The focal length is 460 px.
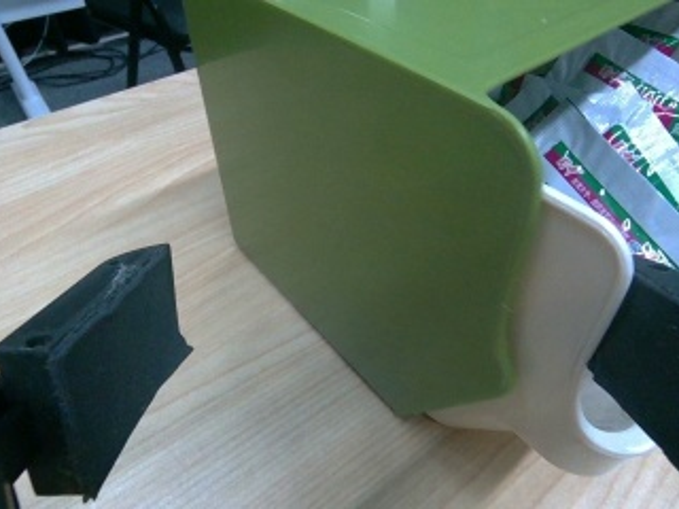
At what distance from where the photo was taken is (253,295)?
0.694 ft

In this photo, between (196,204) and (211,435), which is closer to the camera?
(211,435)

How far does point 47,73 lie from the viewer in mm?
1698

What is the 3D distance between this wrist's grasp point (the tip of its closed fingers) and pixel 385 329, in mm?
37

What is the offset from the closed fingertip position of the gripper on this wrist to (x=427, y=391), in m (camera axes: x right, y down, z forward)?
(0.019, 0.035, 0.029)

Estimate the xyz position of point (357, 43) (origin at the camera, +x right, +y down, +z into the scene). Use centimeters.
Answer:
(0.4, -4.5, 9.7)

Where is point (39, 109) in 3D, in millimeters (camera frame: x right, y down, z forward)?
(-982, -476, 1485)

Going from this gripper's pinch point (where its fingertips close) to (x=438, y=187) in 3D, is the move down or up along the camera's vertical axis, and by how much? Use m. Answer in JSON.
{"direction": "up", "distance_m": 0.022}

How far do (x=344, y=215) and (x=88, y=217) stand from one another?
0.587 feet

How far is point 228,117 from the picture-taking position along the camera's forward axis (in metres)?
0.166

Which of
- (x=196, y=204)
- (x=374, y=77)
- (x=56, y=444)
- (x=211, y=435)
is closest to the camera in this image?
(x=56, y=444)

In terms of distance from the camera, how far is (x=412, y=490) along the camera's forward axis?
15.6 centimetres

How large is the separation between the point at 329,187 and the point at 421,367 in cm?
6.0

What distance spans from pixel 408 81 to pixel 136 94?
0.309 m

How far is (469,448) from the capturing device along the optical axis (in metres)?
0.166

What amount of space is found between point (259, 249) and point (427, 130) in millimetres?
127

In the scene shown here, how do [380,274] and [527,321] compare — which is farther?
[380,274]

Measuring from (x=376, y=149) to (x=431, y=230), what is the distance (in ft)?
0.074

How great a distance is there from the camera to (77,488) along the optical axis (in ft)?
0.215

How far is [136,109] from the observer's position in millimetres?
322

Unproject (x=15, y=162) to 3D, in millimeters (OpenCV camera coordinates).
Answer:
(-199, -57, 279)

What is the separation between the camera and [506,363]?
4.23 inches

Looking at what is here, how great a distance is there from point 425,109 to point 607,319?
5.0cm

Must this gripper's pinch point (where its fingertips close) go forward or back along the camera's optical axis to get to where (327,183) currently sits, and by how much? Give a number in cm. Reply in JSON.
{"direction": "forward", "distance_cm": 1.8}

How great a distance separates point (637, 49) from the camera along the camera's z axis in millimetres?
159

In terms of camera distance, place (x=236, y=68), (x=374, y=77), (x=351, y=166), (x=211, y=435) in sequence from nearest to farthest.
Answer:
(x=374, y=77) < (x=351, y=166) < (x=236, y=68) < (x=211, y=435)

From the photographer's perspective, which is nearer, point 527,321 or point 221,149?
point 527,321
